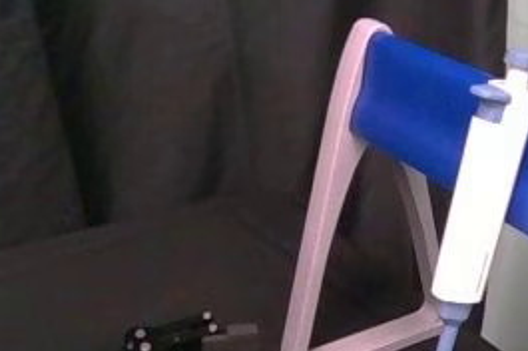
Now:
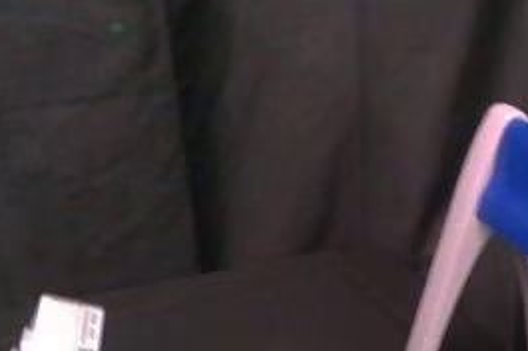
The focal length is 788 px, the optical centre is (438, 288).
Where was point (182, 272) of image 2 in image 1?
[68, 227]
